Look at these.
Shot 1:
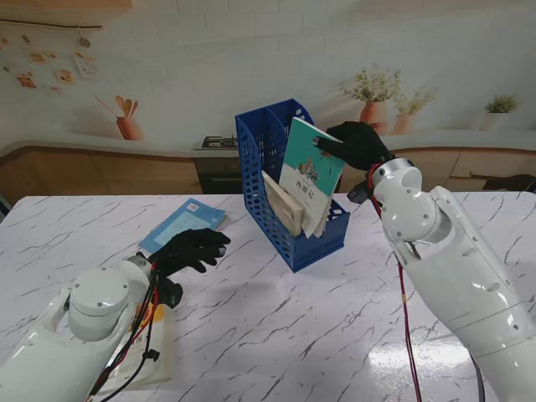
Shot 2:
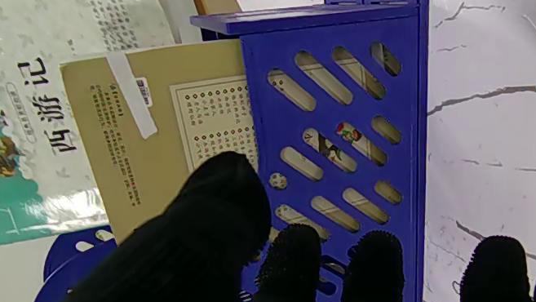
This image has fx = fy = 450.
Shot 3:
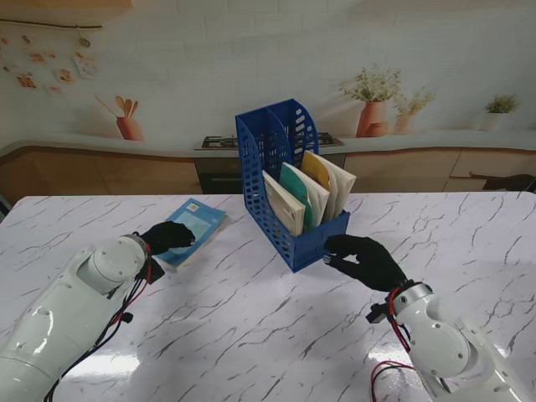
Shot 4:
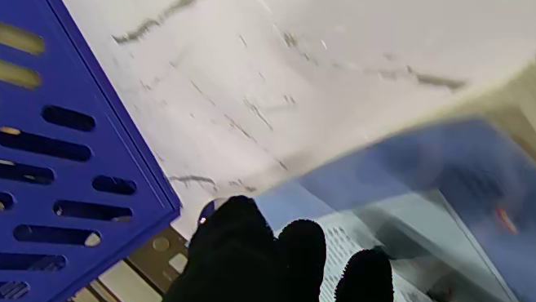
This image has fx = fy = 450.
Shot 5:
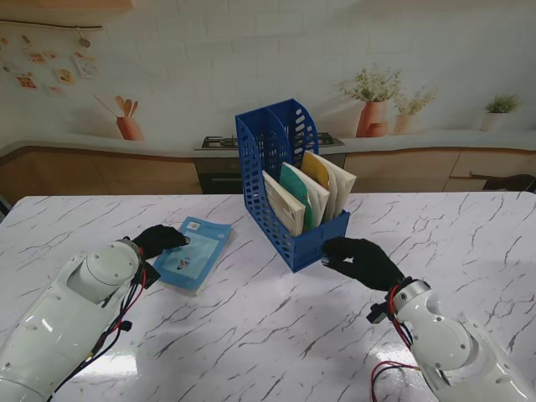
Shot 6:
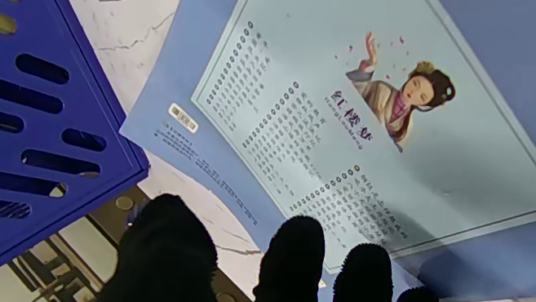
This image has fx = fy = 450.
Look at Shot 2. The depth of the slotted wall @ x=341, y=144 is 29.6cm.
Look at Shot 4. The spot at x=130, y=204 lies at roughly 30.3cm from the camera.
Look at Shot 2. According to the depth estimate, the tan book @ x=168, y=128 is 27.3cm from the camera.
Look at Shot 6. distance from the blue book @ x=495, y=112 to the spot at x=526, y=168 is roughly 1.8cm
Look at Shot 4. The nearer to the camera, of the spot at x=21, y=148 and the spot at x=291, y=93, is the spot at x=291, y=93.
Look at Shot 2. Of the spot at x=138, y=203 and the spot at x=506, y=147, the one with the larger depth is the spot at x=138, y=203.
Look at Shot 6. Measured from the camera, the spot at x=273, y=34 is 16.1cm away.
